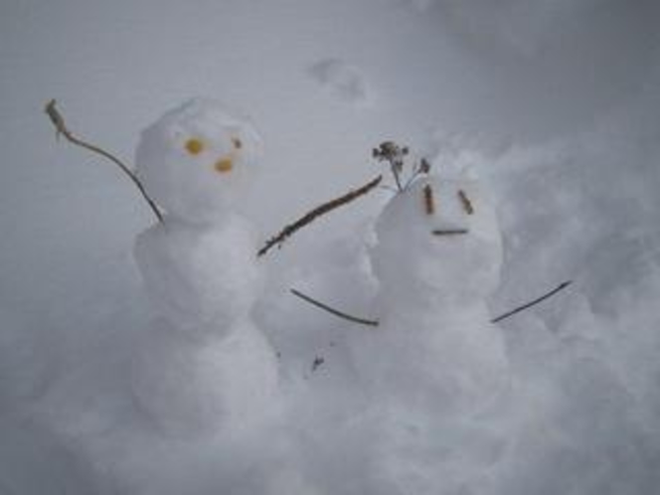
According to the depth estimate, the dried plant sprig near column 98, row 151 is 1.38 m from the camera.
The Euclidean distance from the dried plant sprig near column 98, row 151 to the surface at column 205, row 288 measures 0.19 m.
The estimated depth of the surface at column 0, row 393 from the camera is 1.54 m.
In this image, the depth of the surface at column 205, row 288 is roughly 1.37 m.
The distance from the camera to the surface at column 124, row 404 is 1.53 m.
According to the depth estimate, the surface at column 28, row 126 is 1.82 m from the camera.
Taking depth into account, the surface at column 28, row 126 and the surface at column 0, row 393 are 0.45 m apart.
